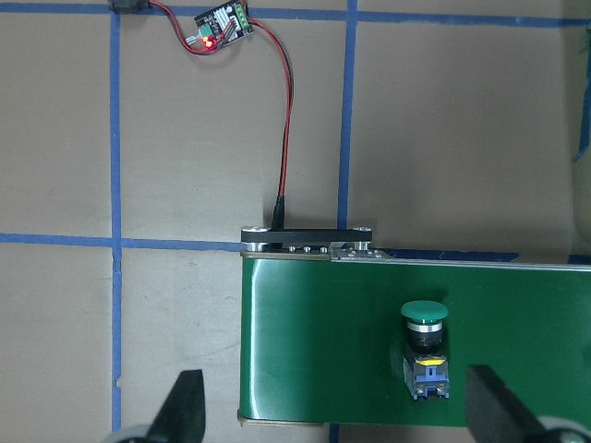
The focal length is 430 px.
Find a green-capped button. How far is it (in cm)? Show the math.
Location: (421, 311)
Edges: (401, 311), (448, 311)
Apparent size = 448 - 401 = 47 px
Physical size ≈ 4.0 cm
Depth = focal length * physical size / apparent size = 430 * 4.0 / 47 = 36.6 cm
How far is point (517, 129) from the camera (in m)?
0.439
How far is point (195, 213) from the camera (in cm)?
45.2
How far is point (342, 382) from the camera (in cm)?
38.8
